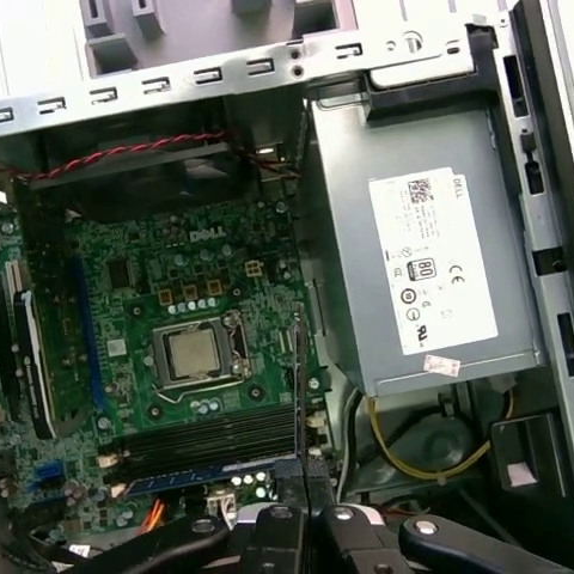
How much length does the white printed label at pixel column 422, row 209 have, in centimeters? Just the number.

7.7

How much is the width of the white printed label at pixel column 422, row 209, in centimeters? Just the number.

4.2

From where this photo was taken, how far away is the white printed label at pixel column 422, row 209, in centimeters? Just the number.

20.8

